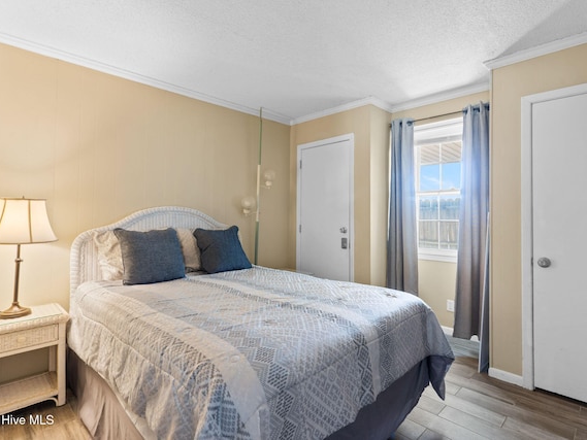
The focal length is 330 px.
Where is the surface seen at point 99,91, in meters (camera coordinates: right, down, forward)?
(-1.63, -1.08, 2.76)

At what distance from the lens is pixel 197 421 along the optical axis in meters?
1.04

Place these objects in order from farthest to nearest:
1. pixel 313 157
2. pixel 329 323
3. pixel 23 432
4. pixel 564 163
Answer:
pixel 313 157
pixel 564 163
pixel 23 432
pixel 329 323

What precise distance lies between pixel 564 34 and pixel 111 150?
11.6 feet

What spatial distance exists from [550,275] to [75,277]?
3.47 metres

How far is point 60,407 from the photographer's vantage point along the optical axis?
85.2 inches

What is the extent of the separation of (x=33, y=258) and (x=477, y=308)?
12.3ft

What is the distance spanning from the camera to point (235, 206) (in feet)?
12.3

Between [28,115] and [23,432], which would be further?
[28,115]

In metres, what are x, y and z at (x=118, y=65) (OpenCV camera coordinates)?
(-1.48, -1.31, 2.78)

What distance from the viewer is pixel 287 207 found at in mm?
4327

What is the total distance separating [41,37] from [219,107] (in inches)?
62.8

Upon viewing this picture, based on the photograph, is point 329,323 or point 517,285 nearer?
point 329,323

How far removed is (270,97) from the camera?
352 cm

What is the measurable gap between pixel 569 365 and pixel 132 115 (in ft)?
12.9

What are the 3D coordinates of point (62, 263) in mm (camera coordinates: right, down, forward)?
(-1787, 335, 2537)

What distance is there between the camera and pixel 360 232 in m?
3.60

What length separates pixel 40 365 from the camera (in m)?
2.41

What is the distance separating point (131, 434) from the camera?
1.42m

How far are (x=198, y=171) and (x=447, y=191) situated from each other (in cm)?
263

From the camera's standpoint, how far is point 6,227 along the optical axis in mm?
2033

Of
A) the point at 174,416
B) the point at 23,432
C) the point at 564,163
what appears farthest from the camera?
the point at 564,163
